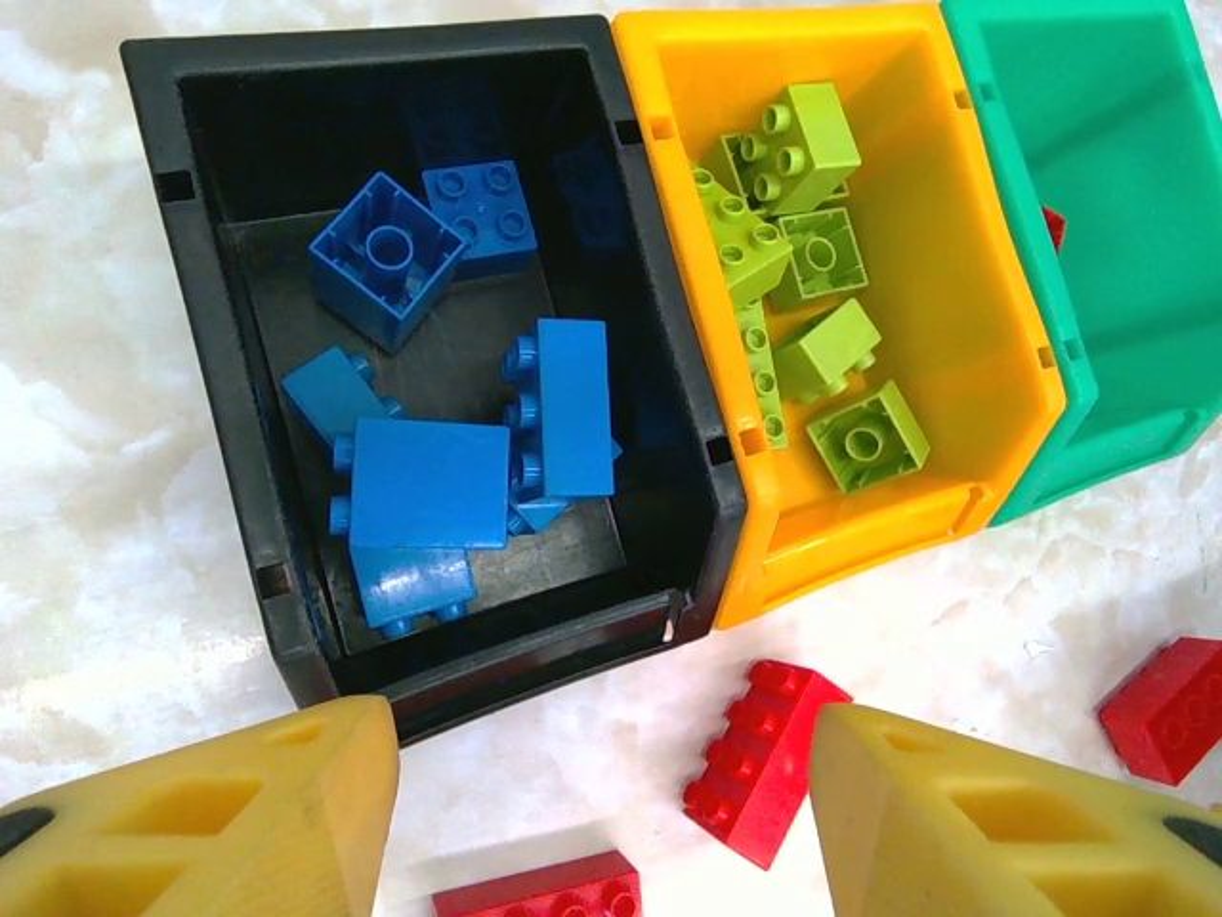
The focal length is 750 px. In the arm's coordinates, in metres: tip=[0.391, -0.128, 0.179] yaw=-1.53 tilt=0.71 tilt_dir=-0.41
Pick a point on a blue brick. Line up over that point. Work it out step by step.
Blue brick: pixel (384, 258)
Going straight down, the gripper lands at: (453, 661)
Gap right in the image ≈ -0.023 m
Gap up in the image ≈ 0.114 m
Image right, in the arm's axes = (cos(yaw), sin(yaw)) = (cos(-1.53), sin(-1.53)) = (0.041, -0.999)
Image up, in the arm's axes = (-sin(yaw), cos(yaw)) = (0.999, 0.041)
Move = gap right × image right + gap up × image up = -0.023 × (0.041, -0.999) + 0.114 × (0.999, 0.041) = (0.113, 0.028) m
Target = tip + move = (0.391, -0.128) + (0.113, 0.028) = (0.504, -0.100) m
Length of the move = √(0.113² + 0.028²) = 0.116 m
Lined up already (within 0.02 m)? 0.116 ≥ 0.02, so no
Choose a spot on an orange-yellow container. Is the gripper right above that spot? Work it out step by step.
Orange-yellow container: pixel (965, 348)
Going straight down, the gripper lands at: (453, 661)
Gap right in the image ≈ 0.169 m
Gap up in the image ≈ 0.102 m
Image right, in the arm's axes = (cos(yaw), sin(yaw)) = (cos(-1.53), sin(-1.53)) = (0.041, -0.999)
Image up, in the arm's axes = (-sin(yaw), cos(yaw)) = (0.999, 0.041)
Move = gap right × image right + gap up × image up = 0.169 × (0.041, -0.999) + 0.102 × (0.999, 0.041) = (0.109, -0.165) m
Target = tip + move = (0.391, -0.128) + (0.109, -0.165) = (0.500, -0.293) m
Length of the move = √(0.109² + (-0.165)²) = 0.198 m
Lined up (within 0.02 m)? 0.198 ≥ 0.02, so no
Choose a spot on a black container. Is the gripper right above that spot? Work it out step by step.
Black container: pixel (264, 128)
Going straight down, the gripper lands at: (453, 661)
Gap right in the image ≈ -0.056 m
Gap up in the image ≈ 0.136 m
Image right, in the arm's axes = (cos(yaw), sin(yaw)) = (cos(-1.53), sin(-1.53)) = (0.041, -0.999)
Image up, in the arm's axes = (-sin(yaw), cos(yaw)) = (0.999, 0.041)
Move = gap right × image right + gap up × image up = -0.056 × (0.041, -0.999) + 0.136 × (0.999, 0.041) = (0.134, 0.062) m
Target = tip + move = (0.391, -0.128) + (0.134, 0.062) = (0.525, -0.066) m
Length of the move = √(0.134² + 0.062²) = 0.148 m
Lined up (within 0.02 m)? 0.148 ≥ 0.02, so no
